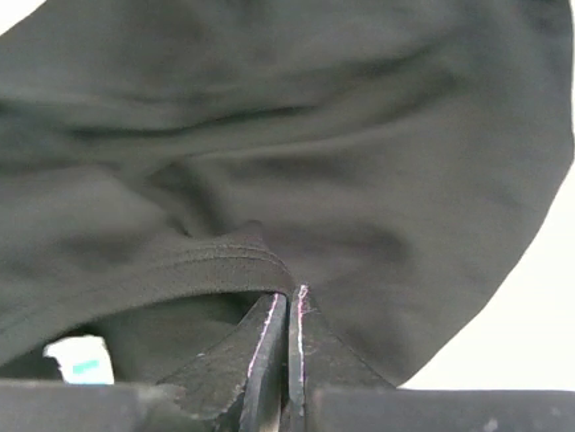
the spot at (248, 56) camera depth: 27.6 centimetres
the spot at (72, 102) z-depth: 26.0 centimetres
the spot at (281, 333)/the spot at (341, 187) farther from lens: the spot at (341, 187)
